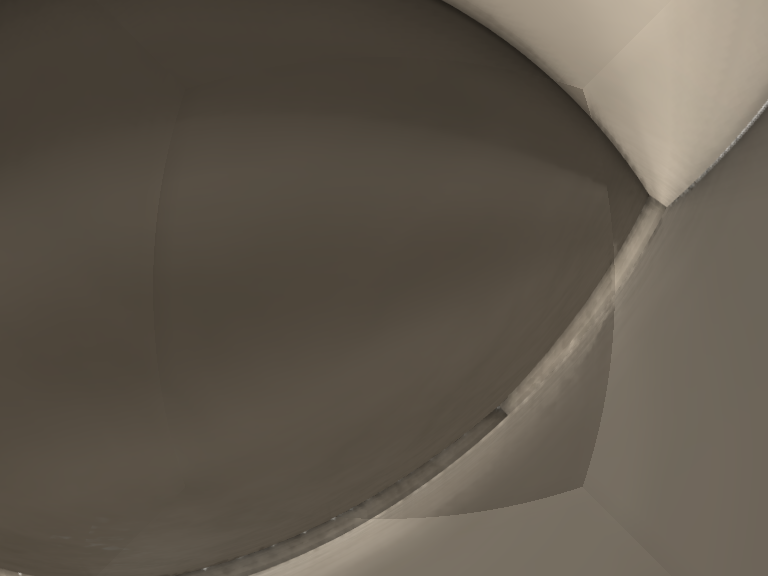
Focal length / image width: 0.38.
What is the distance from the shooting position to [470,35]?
0.128 metres

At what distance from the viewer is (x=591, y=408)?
8.7 centimetres

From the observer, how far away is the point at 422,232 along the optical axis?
0.225 metres

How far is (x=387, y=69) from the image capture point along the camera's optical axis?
122mm

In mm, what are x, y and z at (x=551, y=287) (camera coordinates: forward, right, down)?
(665, 426, -1)

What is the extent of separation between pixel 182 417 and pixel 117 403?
62 millimetres

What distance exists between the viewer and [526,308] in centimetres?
61.6

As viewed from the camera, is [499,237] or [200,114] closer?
[200,114]

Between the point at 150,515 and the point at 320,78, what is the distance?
1.963 feet

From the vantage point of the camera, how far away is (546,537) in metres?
0.032

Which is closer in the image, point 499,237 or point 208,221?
point 208,221

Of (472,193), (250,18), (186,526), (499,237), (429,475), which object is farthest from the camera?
(429,475)

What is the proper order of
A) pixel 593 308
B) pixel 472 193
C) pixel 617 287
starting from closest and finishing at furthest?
pixel 472 193
pixel 617 287
pixel 593 308

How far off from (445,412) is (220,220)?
89.4cm

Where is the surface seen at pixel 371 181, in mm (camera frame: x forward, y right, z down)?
(166, -7, -63)

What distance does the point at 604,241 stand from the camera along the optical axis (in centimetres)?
88.0

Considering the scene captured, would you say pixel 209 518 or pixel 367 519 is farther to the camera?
pixel 367 519

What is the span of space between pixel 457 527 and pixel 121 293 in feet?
0.616

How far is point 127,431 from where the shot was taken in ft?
0.516

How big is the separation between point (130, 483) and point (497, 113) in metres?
0.521

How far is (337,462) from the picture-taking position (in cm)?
54.1

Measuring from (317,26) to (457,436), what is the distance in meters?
2.591

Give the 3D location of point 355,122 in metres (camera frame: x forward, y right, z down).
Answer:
(0.135, -0.015, -0.085)
